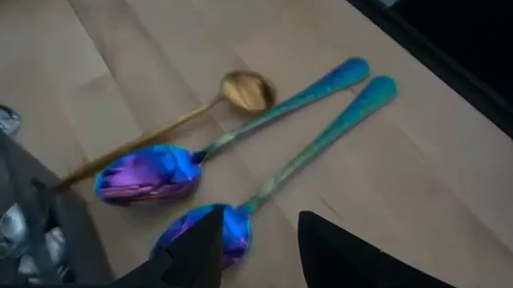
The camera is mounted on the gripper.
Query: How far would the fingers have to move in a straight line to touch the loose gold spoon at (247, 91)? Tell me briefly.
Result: 137 millimetres, roughly.
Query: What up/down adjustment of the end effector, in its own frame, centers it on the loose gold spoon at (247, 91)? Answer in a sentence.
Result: Move 32 millimetres up.
